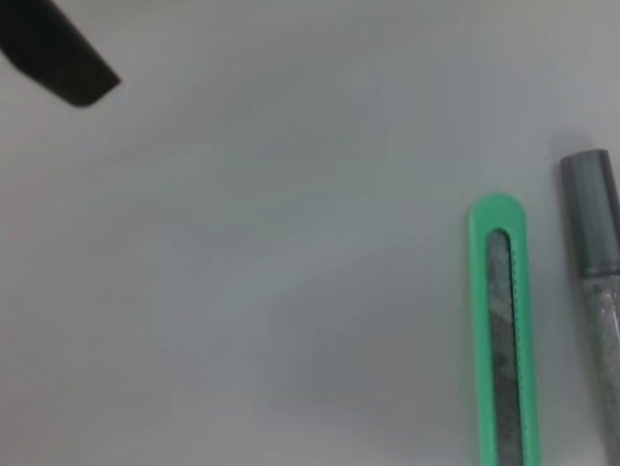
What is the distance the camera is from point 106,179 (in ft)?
0.725

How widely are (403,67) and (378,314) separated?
70 mm

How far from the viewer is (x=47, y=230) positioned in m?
0.222

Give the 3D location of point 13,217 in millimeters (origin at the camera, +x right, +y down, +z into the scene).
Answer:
(-83, -4, 223)

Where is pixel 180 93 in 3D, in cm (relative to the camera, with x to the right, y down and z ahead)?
(-3.7, -4.0, 22.1)

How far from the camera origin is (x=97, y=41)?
225 mm

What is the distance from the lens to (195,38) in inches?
8.74

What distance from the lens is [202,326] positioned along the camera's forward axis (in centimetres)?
21.5

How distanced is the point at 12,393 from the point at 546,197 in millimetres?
156

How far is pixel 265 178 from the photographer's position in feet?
0.710

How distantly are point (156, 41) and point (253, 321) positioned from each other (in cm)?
8.5

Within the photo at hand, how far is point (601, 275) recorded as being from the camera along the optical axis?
194 mm

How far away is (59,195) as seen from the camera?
0.222m

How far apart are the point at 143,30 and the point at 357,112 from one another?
0.067 metres

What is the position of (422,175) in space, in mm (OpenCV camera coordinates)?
(31, -16, 212)

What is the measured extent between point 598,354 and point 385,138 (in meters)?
0.080

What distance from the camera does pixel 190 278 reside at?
0.216m
